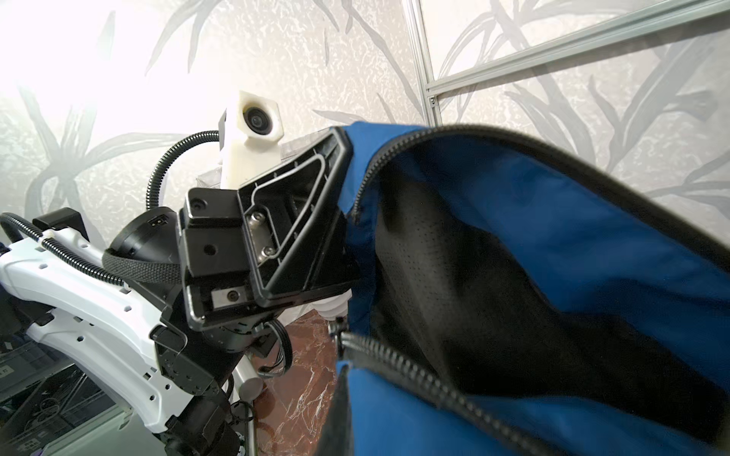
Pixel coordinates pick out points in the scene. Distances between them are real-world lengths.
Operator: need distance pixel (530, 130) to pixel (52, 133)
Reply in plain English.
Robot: Going straight from pixel (530, 130) to pixel (52, 133) covers 38 inches.
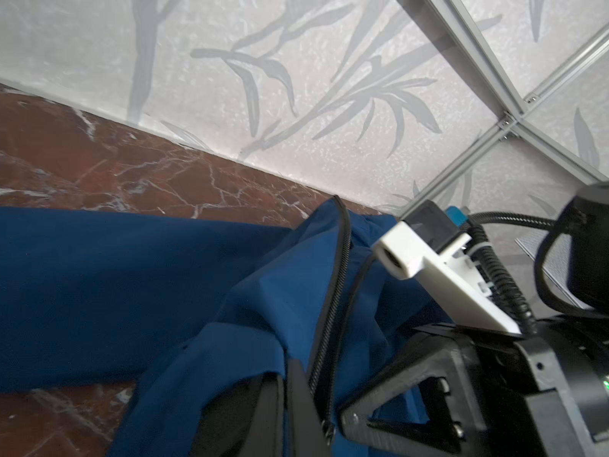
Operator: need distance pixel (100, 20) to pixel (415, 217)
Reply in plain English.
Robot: Going straight from pixel (100, 20) to pixel (415, 217) covers 18 inches.
